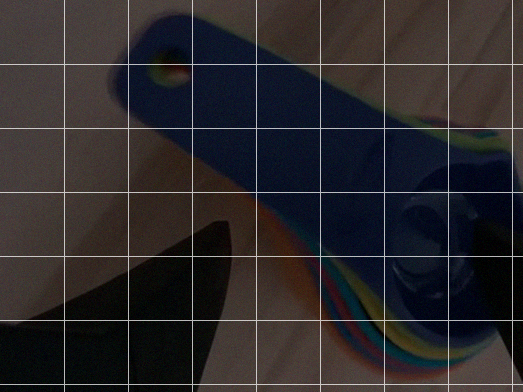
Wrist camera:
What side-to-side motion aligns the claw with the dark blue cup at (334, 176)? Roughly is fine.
6 millimeters to the left.
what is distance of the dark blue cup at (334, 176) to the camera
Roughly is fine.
Approximately 102 millimeters.
